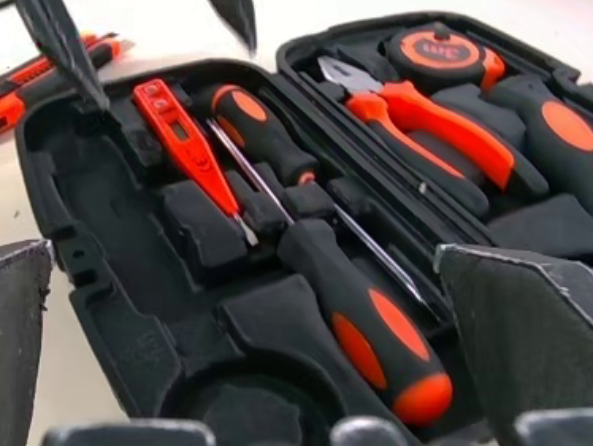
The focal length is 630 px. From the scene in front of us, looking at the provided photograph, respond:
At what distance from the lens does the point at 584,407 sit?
0.230 ft

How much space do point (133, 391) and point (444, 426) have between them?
3.92 inches

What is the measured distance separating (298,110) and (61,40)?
12.1 centimetres

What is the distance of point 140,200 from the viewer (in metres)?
0.29

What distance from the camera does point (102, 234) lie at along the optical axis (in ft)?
0.87

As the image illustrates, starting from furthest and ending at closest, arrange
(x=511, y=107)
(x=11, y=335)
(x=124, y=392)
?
(x=511, y=107) → (x=124, y=392) → (x=11, y=335)

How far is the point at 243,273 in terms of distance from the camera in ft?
0.84

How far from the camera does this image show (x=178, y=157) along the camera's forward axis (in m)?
0.29

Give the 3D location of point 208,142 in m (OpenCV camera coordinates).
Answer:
(-0.045, -0.041, 0.316)

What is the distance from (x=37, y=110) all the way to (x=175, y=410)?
0.603 feet

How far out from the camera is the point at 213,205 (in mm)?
266

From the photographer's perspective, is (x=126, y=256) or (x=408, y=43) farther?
(x=408, y=43)

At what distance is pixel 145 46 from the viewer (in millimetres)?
422

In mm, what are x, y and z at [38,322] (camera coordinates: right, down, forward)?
(-40, 15, 92)

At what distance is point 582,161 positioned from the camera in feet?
0.98

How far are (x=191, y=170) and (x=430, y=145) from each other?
11.7 centimetres

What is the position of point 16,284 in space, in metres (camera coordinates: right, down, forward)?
(-0.038, 0.008, 0.080)

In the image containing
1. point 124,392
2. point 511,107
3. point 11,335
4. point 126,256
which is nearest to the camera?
point 11,335

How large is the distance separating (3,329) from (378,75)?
1.050 ft

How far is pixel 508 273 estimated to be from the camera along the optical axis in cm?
8.6

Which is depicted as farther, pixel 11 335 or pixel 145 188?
pixel 145 188

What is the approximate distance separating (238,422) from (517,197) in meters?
0.17

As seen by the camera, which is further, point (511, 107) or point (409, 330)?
point (511, 107)
